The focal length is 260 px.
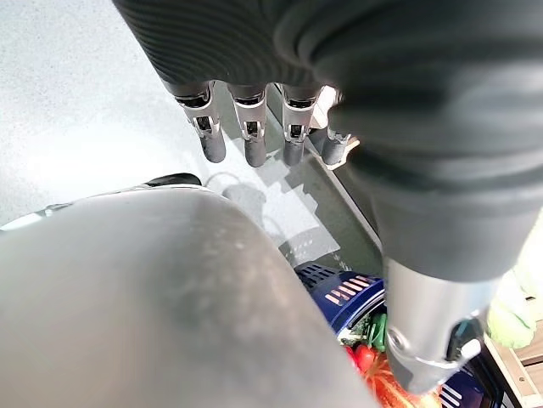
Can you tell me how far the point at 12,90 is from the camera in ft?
1.789

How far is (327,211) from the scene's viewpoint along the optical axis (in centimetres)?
82.8

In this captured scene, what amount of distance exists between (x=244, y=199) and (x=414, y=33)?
2.295 ft

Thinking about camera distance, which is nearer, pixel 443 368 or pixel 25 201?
pixel 443 368

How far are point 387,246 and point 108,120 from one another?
0.719 m

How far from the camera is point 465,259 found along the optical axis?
0.061 meters

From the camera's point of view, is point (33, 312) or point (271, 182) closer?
point (33, 312)

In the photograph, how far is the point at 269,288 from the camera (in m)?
0.124

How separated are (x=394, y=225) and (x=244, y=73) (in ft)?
0.206

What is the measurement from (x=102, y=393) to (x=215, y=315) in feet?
0.133

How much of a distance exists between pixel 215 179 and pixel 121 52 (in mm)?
349

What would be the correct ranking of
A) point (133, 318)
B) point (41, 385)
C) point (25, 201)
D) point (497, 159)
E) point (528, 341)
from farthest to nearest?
point (25, 201) → point (528, 341) → point (133, 318) → point (41, 385) → point (497, 159)

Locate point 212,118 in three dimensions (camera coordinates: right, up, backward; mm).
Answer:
(-34, 54, -141)

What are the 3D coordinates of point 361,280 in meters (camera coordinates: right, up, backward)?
(0.147, -0.105, -0.467)

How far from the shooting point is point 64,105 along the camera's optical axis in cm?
58.0

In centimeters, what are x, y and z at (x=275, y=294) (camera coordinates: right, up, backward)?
(-0.1, -3.4, -12.2)

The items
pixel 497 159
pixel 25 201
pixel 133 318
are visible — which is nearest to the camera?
pixel 497 159

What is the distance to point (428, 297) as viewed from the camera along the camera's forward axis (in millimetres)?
72

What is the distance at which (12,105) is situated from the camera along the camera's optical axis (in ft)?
1.800

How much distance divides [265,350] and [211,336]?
0.021 meters

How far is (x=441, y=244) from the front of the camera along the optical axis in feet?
0.199

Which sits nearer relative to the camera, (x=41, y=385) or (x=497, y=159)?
(x=497, y=159)

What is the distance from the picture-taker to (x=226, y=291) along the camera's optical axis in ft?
0.383
